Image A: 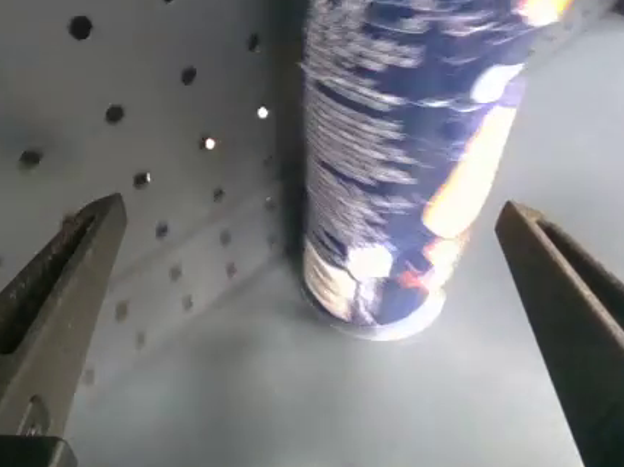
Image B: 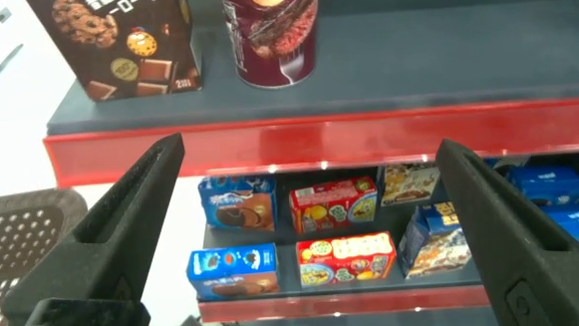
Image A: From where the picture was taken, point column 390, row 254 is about 6.8 in away.
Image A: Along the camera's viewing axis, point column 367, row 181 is 6.0 in out.
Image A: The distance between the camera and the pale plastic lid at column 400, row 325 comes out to 8.2 in.
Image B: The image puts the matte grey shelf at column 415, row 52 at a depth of 11.0 in.
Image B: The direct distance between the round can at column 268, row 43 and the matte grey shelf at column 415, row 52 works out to 5.1 in.
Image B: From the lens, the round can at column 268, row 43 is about 9.1 in away.
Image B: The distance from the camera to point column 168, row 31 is 8.7 in.
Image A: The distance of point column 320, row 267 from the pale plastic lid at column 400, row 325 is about 1.8 in.
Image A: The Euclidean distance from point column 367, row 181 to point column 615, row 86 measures 11.6 in.
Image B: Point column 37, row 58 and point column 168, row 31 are 99.5 in apart.
